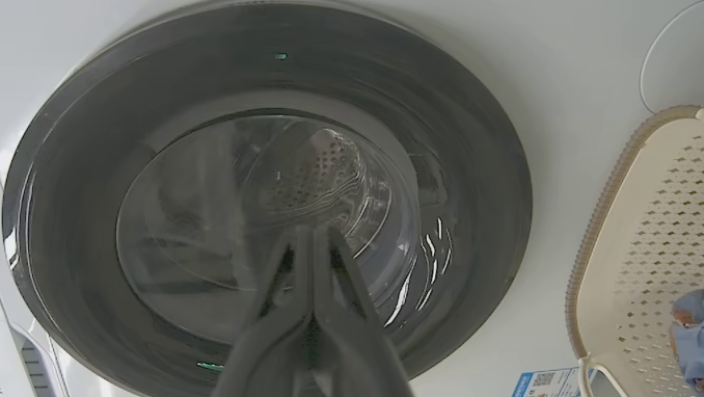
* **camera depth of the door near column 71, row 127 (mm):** 365
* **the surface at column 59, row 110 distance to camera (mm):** 356
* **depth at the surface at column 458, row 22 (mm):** 435
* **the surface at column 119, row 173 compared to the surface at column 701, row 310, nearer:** surface at column 119, row 173
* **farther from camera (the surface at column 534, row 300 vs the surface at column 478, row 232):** surface at column 534, row 300
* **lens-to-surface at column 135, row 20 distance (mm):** 384
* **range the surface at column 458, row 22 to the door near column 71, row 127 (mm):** 319
